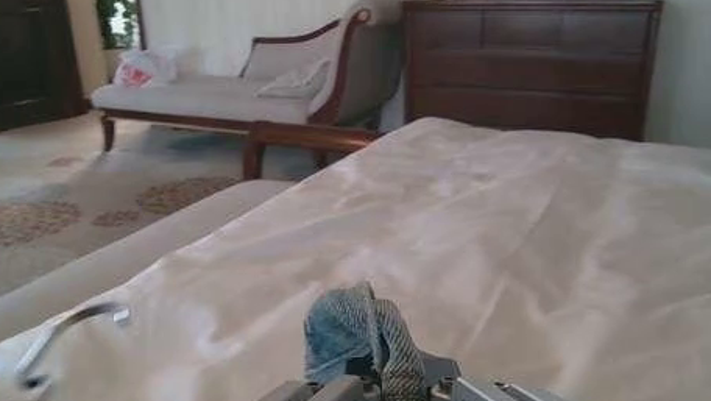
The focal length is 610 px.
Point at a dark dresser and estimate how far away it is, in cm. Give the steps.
Position in the image: (502, 61)
Endpoints: (407, 47), (652, 69)
Size in the image = sqrt((652 - 407)^2 + (69 - 47)^2) = 246 px
Physical size: about 113.3 cm
Distance = focal length * physical size / size in the image = 610 * 113.3 / 246 = 280.9 cm
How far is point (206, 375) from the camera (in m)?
0.59
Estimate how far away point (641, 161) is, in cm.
122.9
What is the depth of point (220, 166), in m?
3.45
